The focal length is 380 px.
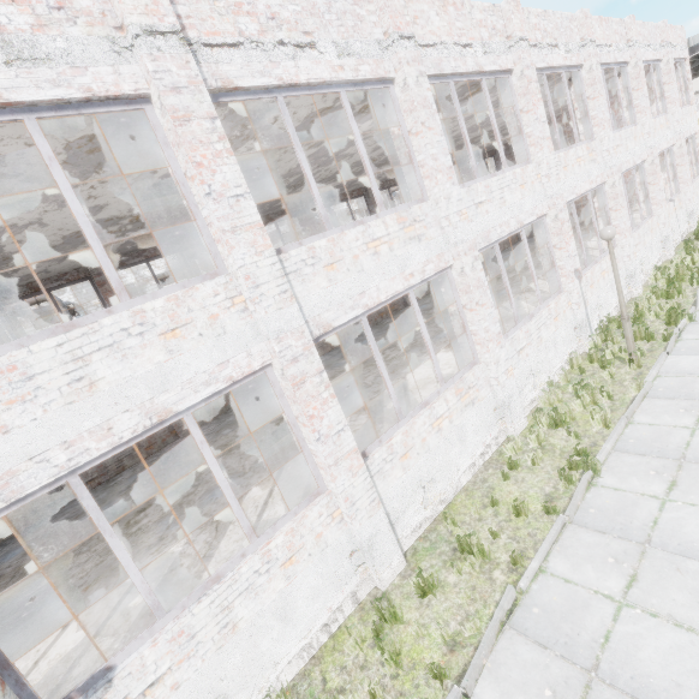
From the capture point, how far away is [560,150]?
11298 millimetres

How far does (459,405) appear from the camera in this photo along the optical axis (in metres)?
7.78

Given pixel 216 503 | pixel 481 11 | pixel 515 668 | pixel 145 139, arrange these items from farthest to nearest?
pixel 481 11, pixel 216 503, pixel 145 139, pixel 515 668

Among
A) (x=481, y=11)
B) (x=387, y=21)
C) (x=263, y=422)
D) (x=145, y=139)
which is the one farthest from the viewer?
(x=263, y=422)

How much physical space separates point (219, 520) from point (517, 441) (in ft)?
20.7

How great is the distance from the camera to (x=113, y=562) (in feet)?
24.5

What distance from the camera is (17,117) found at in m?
3.84

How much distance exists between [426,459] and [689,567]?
144 inches

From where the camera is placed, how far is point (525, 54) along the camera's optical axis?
965 centimetres

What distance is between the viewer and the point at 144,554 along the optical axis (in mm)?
7347

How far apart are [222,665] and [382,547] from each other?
2682 millimetres

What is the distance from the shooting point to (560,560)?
5.51m

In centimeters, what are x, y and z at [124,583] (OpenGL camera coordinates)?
(-409, -424, -668)

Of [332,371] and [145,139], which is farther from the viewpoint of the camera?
[332,371]

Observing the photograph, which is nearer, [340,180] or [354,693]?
[354,693]

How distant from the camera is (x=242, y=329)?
504 centimetres

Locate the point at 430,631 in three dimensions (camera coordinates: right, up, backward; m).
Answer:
(1.10, -3.86, -5.18)

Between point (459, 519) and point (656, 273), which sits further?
point (656, 273)

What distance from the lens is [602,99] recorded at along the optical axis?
41.1 ft

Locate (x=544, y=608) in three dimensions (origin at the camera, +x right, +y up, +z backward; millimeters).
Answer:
(2513, -3355, -4955)

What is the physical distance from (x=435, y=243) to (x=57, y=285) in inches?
469

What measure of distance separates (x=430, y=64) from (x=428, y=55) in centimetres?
15

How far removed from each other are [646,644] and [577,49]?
14826 mm
